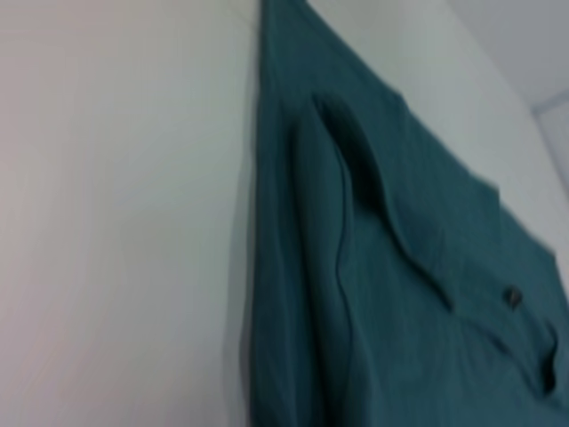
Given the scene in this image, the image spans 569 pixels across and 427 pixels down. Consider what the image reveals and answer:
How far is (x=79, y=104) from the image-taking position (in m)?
0.22

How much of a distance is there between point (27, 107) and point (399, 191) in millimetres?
280

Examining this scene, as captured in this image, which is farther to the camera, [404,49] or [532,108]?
[532,108]

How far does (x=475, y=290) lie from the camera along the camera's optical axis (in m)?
0.43

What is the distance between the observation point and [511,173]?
2.359 ft

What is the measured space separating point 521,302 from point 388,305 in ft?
0.76

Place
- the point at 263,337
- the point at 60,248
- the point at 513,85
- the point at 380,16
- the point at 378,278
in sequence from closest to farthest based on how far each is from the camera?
the point at 60,248
the point at 263,337
the point at 378,278
the point at 380,16
the point at 513,85

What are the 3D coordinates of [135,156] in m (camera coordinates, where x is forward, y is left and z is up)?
(0.226, 0.060, 0.025)

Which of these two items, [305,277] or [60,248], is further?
[305,277]

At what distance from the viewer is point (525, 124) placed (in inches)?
37.57

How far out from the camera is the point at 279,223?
0.893 feet

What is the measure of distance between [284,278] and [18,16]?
15.4 cm

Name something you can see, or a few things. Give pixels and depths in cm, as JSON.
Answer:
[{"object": "shirt", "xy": [400, 268], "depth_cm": 35.7}]

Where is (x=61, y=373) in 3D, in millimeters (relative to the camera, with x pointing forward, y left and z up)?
(166, 66, -47)

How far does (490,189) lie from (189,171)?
449 mm

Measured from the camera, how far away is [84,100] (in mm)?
219

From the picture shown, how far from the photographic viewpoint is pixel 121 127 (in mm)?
228

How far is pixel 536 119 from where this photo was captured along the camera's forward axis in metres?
1.06
